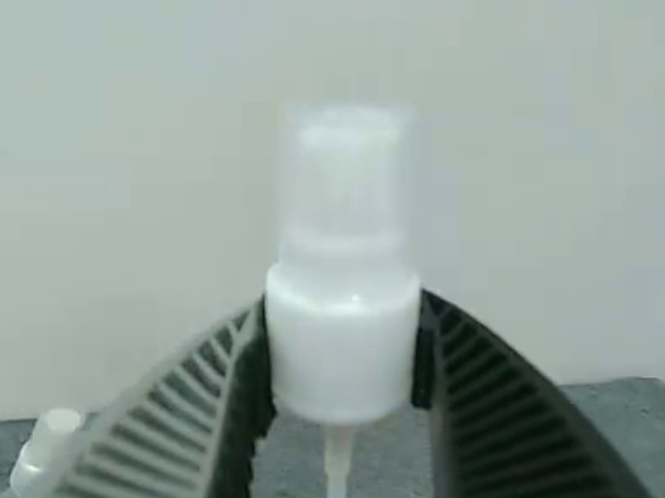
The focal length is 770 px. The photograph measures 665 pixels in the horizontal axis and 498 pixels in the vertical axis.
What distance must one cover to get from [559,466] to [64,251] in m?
0.477

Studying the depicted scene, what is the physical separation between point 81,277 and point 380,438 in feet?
0.757

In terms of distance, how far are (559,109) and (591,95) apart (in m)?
0.031

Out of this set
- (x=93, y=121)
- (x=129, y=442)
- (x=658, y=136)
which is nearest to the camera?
(x=129, y=442)

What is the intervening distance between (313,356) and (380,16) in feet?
1.406

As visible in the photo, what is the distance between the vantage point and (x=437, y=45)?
537 millimetres

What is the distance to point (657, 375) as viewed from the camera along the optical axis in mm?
802

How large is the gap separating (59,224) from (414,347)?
428mm

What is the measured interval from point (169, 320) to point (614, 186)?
1.285 feet

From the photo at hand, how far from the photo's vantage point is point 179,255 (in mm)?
554

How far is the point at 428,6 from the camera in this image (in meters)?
0.519

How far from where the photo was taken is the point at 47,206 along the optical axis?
0.501 metres

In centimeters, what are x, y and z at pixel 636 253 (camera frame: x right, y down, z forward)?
(28.8, 0.4, 72.4)

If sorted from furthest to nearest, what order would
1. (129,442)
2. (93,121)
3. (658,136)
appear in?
(658,136) > (93,121) > (129,442)

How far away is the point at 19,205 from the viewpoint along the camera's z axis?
494 mm

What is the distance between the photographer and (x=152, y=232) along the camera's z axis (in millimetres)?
537

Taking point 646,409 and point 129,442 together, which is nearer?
point 129,442

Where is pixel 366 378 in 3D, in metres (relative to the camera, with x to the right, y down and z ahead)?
(0.005, 0.020, 0.122)

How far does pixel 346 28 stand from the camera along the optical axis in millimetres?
508

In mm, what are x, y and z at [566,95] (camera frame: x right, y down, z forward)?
(185, -121, 598)

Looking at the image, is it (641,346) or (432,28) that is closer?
(432,28)

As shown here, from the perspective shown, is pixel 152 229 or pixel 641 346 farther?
pixel 641 346

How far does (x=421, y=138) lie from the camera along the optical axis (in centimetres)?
57.4
